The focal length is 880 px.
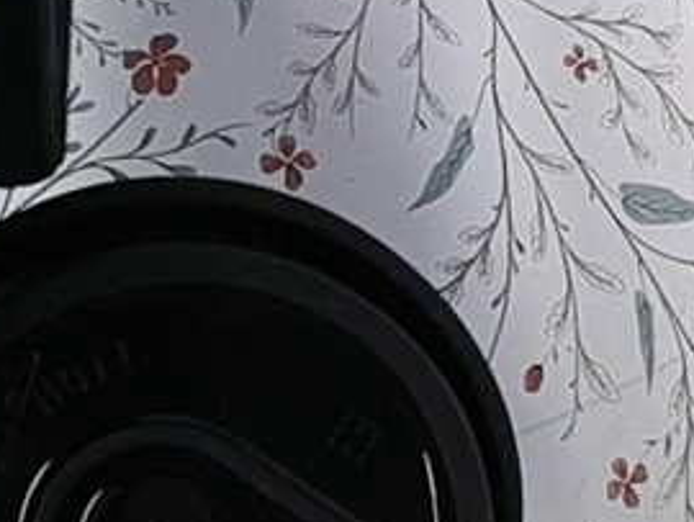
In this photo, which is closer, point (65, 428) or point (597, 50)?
point (65, 428)

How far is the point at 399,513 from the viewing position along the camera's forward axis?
0.099 meters

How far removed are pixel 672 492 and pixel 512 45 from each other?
14.3 centimetres

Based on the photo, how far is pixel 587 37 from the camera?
274 millimetres

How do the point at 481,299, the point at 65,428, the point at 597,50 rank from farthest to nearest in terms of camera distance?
the point at 597,50 → the point at 481,299 → the point at 65,428

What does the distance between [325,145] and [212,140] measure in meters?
0.032

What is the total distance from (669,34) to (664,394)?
121 millimetres

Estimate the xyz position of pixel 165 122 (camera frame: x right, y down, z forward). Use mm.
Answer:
(-49, -38, 234)

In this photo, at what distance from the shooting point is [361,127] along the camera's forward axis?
0.247 metres

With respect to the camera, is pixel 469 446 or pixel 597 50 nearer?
pixel 469 446

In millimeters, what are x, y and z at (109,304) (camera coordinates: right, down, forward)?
(-25, 5, 91)

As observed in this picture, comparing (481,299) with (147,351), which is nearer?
(147,351)

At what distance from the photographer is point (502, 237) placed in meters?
0.248

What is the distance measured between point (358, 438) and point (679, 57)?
0.232m

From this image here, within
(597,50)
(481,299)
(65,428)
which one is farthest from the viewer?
(597,50)

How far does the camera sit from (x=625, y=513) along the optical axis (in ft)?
0.776

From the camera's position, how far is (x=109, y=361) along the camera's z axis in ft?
0.303

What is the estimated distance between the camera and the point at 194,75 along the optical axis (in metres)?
0.239

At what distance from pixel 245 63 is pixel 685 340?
0.508 ft

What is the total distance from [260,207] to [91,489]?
0.039m

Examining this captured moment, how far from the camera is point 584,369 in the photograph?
0.801ft

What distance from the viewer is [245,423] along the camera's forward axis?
0.096m

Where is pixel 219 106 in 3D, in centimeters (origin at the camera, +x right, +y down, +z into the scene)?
(-3.5, -4.3, 23.9)
